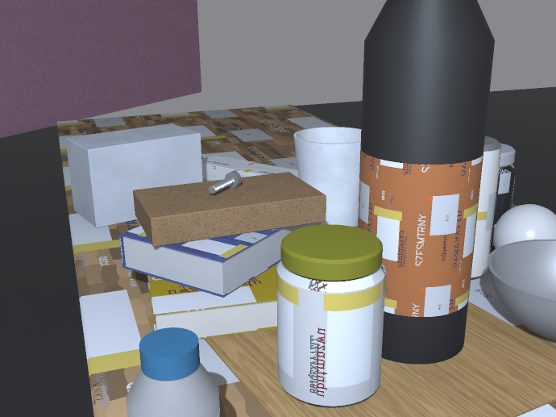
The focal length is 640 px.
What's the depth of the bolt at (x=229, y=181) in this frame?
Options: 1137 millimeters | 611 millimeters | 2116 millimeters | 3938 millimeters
611 millimeters
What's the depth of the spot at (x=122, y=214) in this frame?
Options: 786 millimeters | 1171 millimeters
786 millimeters
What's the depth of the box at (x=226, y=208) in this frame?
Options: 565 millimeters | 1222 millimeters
565 millimeters
